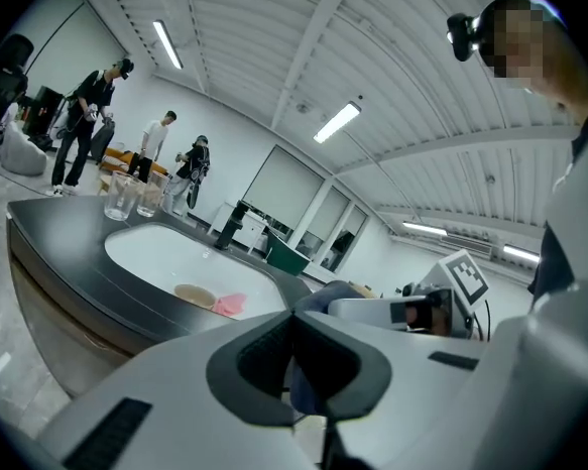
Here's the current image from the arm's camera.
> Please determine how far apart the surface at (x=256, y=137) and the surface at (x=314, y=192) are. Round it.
Roughly 200 centimetres
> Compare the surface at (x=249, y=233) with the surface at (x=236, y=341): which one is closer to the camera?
The surface at (x=236, y=341)
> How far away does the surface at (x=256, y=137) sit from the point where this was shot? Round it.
Roughly 324 centimetres
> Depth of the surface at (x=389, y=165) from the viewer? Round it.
Roughly 244 centimetres
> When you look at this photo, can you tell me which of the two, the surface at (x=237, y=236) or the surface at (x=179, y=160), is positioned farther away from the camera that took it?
The surface at (x=237, y=236)
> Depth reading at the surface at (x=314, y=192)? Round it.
Roughly 400 centimetres
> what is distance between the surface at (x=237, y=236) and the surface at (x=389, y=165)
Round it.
Roughly 327 centimetres
